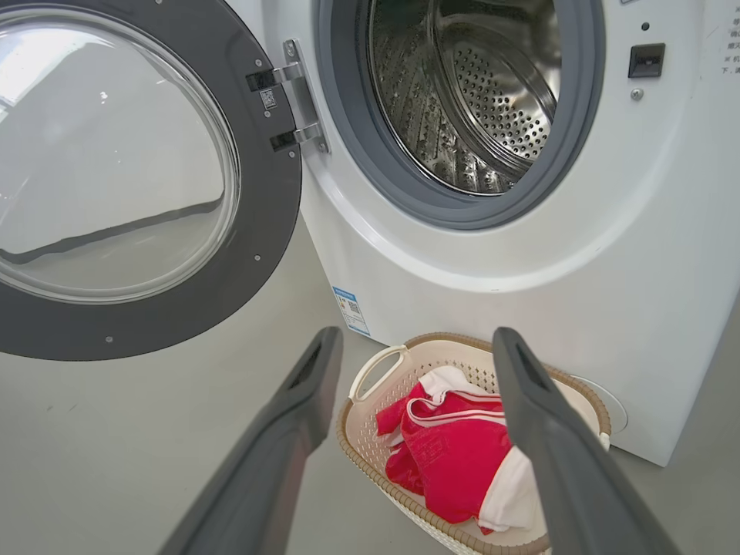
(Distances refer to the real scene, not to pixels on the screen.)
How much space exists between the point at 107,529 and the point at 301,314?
0.555 meters

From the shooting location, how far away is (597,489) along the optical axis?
0.056 m

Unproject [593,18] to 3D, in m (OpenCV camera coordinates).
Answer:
(0.166, -0.194, 0.278)

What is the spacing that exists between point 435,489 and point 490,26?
75.4cm

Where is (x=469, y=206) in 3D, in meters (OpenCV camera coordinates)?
(0.121, -0.086, 0.462)

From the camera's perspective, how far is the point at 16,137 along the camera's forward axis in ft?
1.396

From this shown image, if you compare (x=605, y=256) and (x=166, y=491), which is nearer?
(x=605, y=256)

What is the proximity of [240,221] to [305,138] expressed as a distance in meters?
0.147

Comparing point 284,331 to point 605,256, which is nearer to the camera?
point 605,256

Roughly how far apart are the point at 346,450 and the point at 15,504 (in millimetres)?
714

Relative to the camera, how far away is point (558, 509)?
0.059 meters

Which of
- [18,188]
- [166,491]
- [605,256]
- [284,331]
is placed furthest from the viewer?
[284,331]

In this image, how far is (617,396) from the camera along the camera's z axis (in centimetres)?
41.5

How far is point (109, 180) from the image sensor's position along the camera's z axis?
0.476 metres

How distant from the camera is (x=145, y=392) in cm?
88.3

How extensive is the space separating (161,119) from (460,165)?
43.9 centimetres

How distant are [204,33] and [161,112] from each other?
0.101 meters

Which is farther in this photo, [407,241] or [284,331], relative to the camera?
[284,331]

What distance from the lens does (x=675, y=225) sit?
11.24 inches

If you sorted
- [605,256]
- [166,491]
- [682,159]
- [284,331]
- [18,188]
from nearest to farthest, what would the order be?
[682,159] < [605,256] < [18,188] < [166,491] < [284,331]

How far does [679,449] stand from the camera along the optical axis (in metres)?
0.454

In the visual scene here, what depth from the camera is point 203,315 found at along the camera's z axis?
0.547 m

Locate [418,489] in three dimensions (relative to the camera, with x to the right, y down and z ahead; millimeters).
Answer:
(65, 286, 484)
